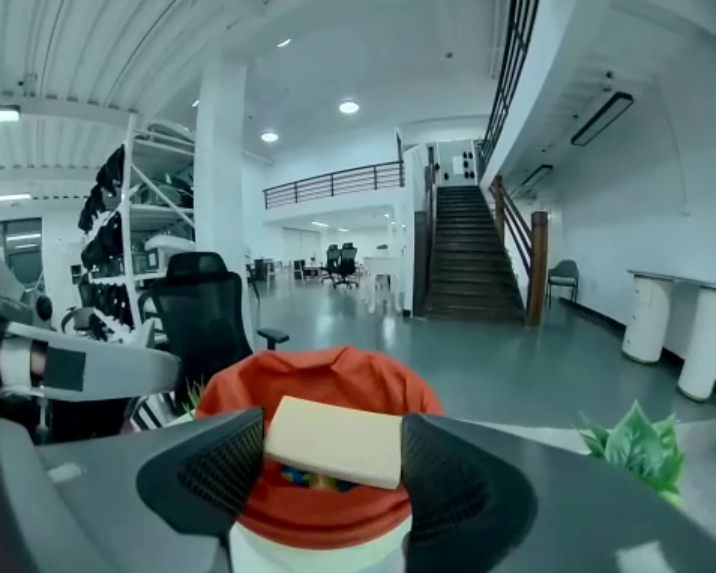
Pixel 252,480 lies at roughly 6.8 cm from the camera.
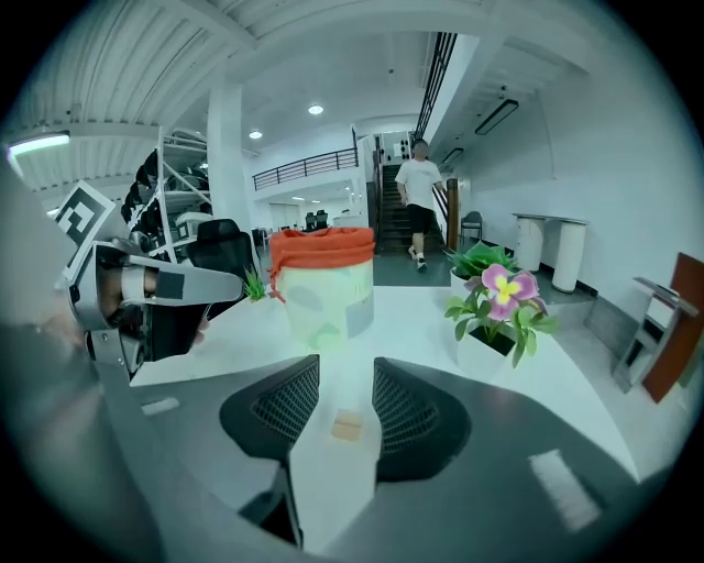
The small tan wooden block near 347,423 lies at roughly 14.9 cm from the camera.
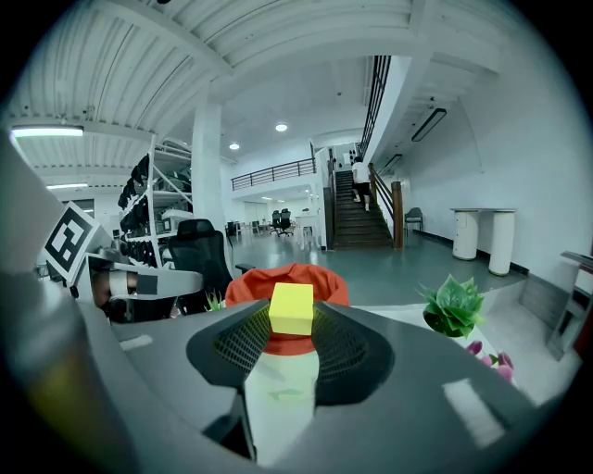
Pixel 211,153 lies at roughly 130.9 cm from the camera.
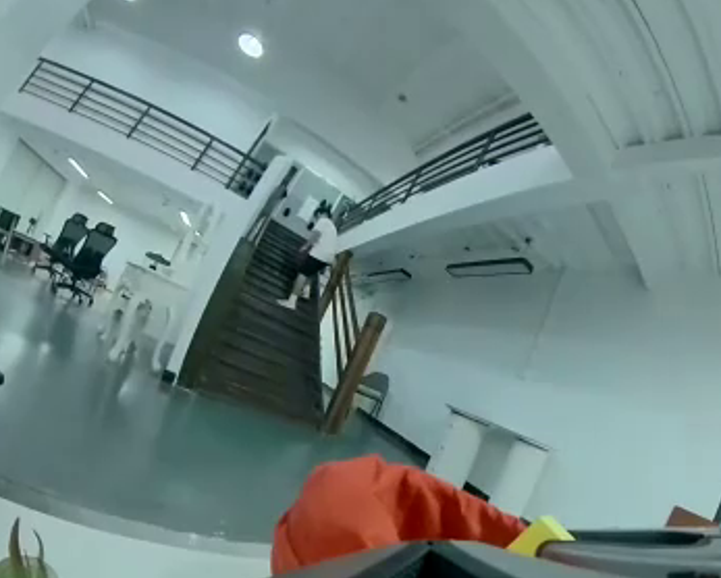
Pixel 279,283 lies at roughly 436.3 cm from the camera.
